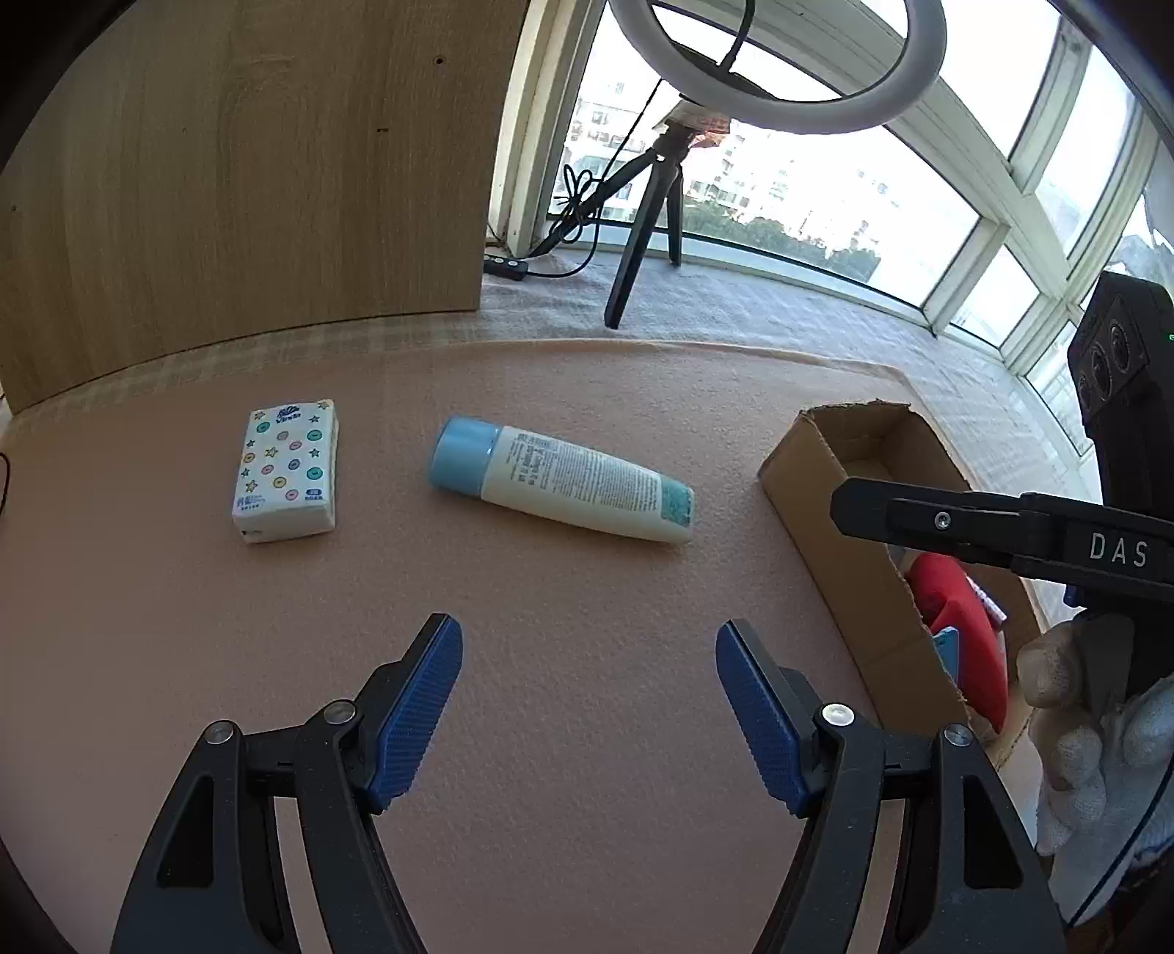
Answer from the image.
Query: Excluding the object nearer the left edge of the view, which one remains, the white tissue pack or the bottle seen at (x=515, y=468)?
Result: the bottle
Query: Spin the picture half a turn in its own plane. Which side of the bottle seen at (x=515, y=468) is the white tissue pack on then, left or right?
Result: right
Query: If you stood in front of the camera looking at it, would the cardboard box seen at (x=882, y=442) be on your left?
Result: yes
